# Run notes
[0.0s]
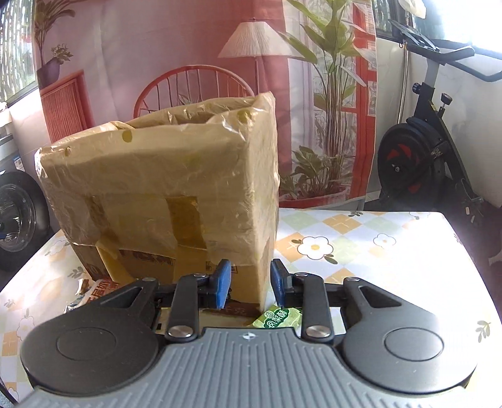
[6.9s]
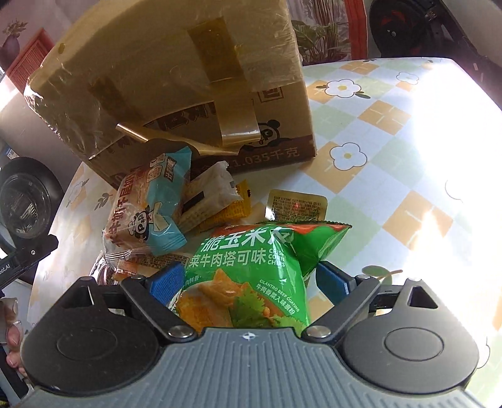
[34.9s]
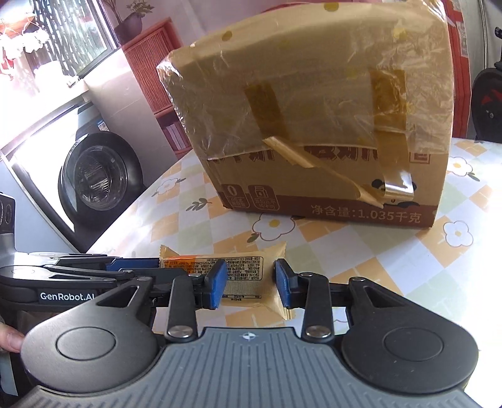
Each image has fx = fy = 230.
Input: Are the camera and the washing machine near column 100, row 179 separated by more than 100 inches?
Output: No
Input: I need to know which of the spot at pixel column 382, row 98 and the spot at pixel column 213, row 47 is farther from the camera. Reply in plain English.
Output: Looks like the spot at pixel column 213, row 47.
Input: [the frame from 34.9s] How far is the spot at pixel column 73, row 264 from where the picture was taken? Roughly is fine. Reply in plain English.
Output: I'd estimate 6 inches.
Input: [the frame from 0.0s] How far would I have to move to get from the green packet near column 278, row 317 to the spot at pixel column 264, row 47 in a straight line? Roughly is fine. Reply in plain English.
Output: I'd say 29 inches.
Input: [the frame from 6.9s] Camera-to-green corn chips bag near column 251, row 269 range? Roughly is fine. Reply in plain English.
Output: It's about 4 inches away.
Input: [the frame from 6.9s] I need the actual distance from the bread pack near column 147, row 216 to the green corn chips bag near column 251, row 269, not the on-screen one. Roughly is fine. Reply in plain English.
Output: It's about 5 inches.
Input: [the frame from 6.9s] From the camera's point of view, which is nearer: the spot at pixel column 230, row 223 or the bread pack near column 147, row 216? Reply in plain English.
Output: The bread pack near column 147, row 216 is closest.
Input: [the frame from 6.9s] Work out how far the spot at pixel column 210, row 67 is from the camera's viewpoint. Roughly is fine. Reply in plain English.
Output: I'd say 6 inches.
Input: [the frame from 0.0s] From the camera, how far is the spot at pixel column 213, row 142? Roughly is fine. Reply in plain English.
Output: That's 6 inches.
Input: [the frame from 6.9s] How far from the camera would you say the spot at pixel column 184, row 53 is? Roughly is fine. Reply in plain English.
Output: I'd estimate 6 inches.
